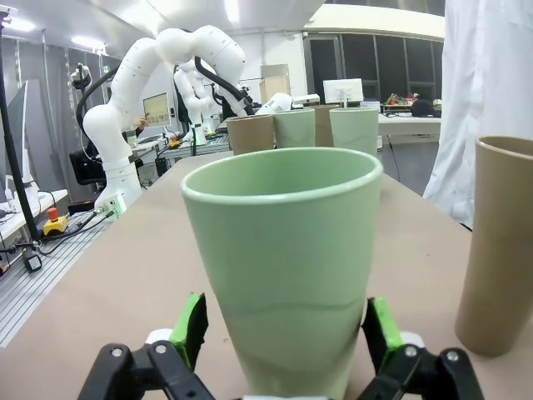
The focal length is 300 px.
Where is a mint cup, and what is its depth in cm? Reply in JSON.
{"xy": [281, 218], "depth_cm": 9.8}
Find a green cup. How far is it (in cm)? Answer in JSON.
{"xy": [354, 125], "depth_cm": 46.7}
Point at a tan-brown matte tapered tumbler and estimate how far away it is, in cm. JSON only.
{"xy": [496, 299], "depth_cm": 16.0}
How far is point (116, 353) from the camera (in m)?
0.08
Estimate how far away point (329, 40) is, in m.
5.21
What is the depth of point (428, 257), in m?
0.33
